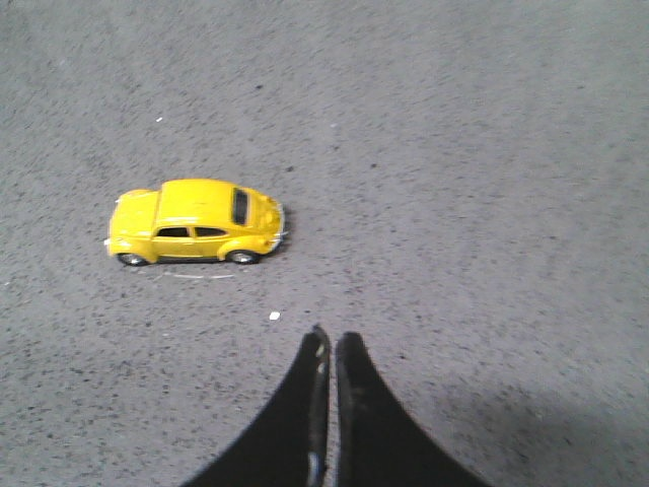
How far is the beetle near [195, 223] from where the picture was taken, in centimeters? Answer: About 29.2 centimeters from the camera.
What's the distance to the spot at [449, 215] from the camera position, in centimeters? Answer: Estimated at 32.6 centimeters.
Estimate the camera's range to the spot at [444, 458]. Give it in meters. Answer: 0.068 meters, roughly.
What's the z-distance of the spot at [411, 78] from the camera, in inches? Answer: Looks like 15.7 inches.
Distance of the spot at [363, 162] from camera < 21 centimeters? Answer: no
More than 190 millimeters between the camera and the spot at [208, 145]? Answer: yes
